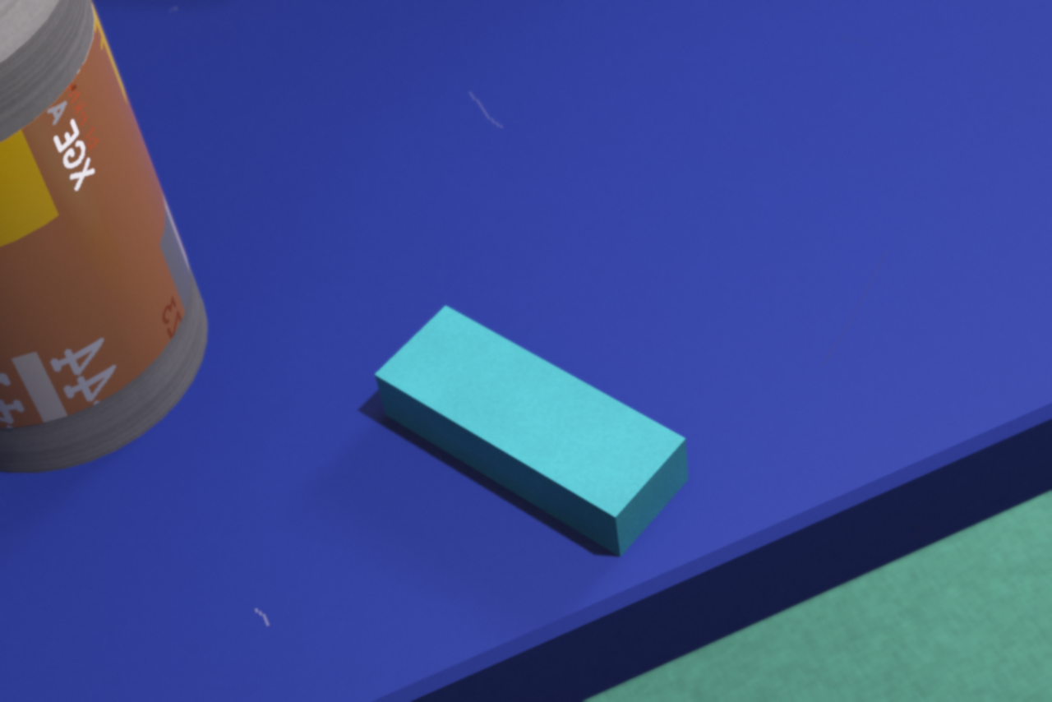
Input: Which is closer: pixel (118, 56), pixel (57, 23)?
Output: pixel (57, 23)
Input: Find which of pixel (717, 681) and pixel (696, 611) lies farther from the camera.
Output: pixel (717, 681)
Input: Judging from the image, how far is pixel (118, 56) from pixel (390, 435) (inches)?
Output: approx. 6 inches
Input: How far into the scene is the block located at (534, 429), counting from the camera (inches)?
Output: approx. 13 inches
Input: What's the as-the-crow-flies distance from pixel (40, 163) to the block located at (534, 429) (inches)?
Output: approx. 4 inches
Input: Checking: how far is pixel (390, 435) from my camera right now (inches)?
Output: approx. 14 inches
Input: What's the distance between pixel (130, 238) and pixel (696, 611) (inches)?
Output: approx. 5 inches
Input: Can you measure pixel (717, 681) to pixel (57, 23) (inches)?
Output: approx. 40 inches
